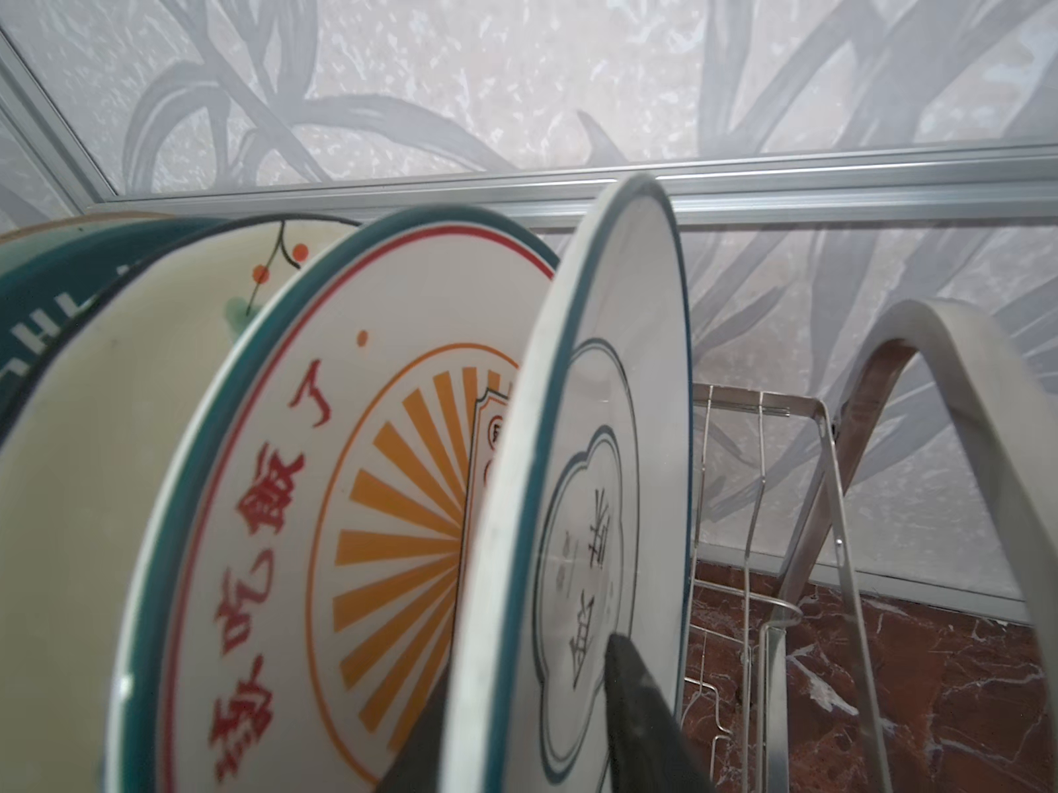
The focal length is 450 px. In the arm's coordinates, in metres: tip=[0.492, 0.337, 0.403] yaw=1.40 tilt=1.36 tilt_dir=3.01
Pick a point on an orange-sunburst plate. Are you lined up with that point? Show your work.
Orange-sunburst plate: at (367, 514)
Going straight down, the gripper lands at: (547, 692)
Offset right in the picture ≈ -0.038 m
Offset up in the picture ≈ 0.027 m
Picture right, in the arm's axes = (cos(yaw), sin(yaw)) = (cos(1.40), sin(1.40)) = (0.170, 0.985)
Picture up, in the arm's axes = (-sin(yaw), cos(yaw)) = (-0.985, 0.170)
Move = offset right · picture right + offset up · picture up = -0.038 · (0.170, 0.985) + 0.027 · (-0.985, 0.170) = (-0.033, -0.033) m
Target = tip + move = (0.492, 0.337) + (-0.033, -0.033) = (0.459, 0.304) m
Distance to move = √((-0.033)² + (-0.033)²) = 0.047 m
Lined up (within 0.02 m)? 0.047 ≥ 0.02, so no
